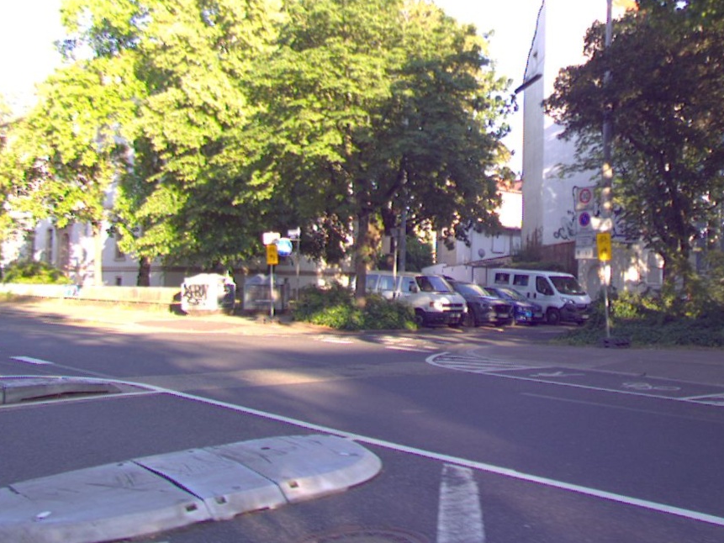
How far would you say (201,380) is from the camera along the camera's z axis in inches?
479

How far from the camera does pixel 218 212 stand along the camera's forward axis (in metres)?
36.5

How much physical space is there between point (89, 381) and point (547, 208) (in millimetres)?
43840

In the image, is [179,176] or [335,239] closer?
[179,176]

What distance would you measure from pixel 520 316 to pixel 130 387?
22.6 meters

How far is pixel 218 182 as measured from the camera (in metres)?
35.6

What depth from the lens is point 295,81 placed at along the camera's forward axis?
24.8 metres

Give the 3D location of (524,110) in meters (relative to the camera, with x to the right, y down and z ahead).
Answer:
(11.53, -11.09, 58.27)

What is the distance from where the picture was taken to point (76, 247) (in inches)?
2413

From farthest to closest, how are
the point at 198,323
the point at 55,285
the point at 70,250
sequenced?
the point at 70,250, the point at 55,285, the point at 198,323

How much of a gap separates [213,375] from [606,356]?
7.99 metres

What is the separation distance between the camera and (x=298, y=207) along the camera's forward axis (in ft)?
118

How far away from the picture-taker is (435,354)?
1821 centimetres

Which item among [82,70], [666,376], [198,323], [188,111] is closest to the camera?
[666,376]

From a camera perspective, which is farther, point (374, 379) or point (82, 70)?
point (82, 70)

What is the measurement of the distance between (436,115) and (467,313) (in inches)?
270

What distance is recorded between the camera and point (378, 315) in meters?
27.3

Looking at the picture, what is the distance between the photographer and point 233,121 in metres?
36.4

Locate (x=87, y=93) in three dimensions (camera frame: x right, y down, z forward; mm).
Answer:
(-12719, -8208, 42074)

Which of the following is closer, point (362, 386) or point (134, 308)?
point (362, 386)

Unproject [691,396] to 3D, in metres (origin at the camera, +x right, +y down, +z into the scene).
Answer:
(4.55, 1.69, 11.11)

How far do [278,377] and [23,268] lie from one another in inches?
2028

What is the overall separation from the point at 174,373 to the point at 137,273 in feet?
116
